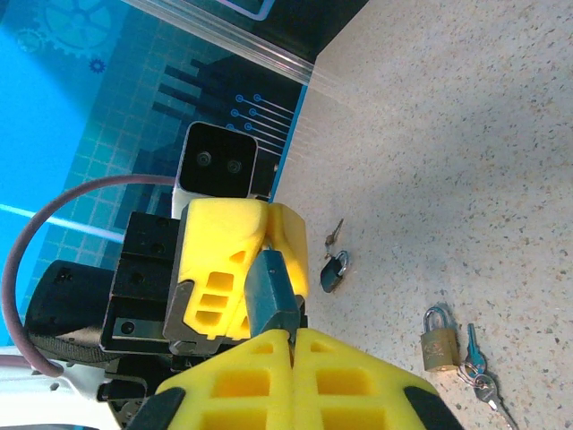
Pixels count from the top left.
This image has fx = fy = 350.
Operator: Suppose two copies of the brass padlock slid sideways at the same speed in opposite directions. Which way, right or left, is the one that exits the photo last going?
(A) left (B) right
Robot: (A) left
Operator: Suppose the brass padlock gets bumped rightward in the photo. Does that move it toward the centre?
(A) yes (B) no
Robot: (B) no
